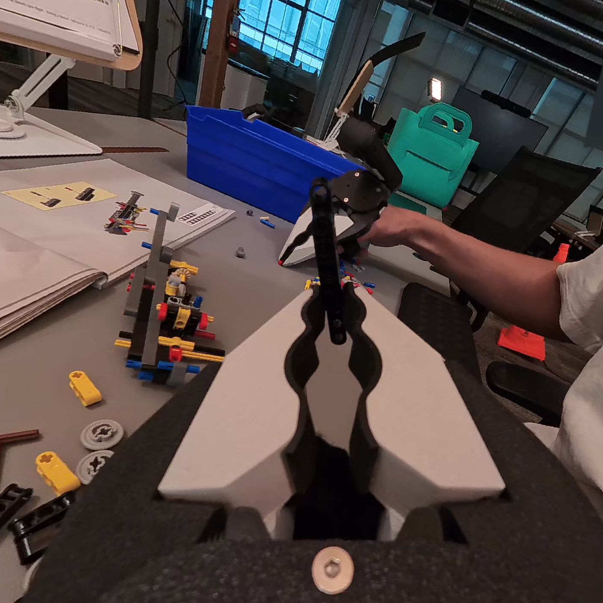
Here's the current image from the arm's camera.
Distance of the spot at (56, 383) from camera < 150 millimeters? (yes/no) no
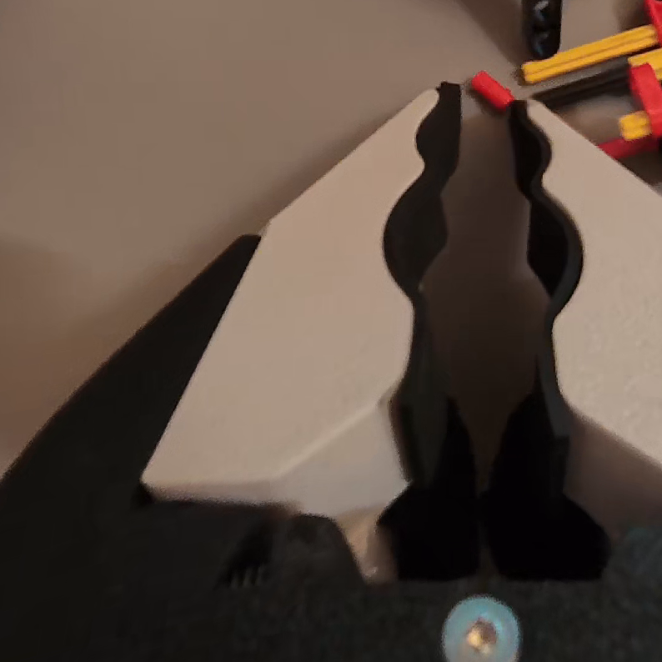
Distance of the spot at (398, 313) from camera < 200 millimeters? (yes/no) yes
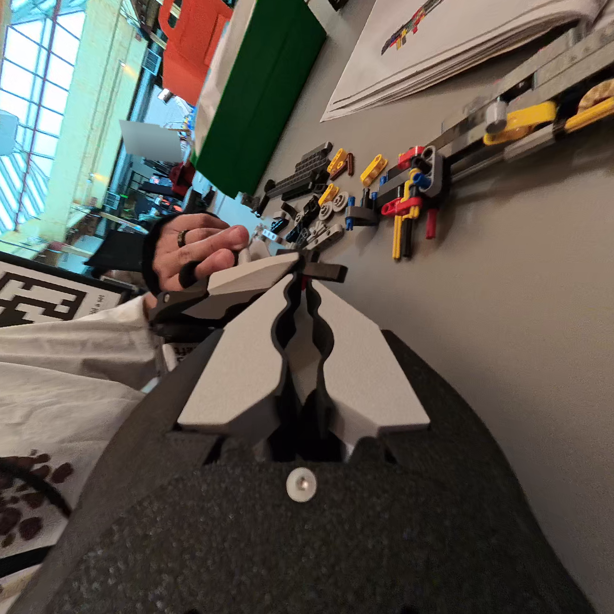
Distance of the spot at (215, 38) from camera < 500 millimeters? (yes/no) no
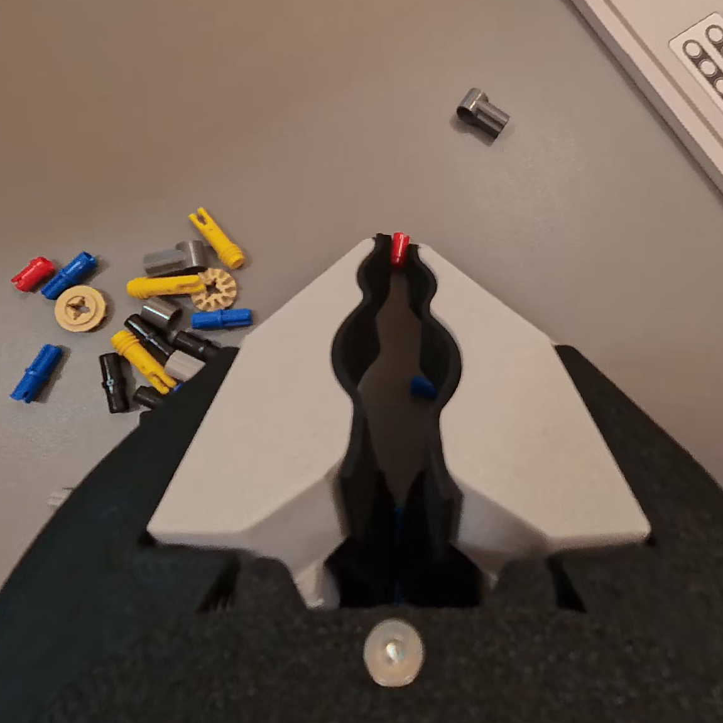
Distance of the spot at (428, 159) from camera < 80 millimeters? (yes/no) no
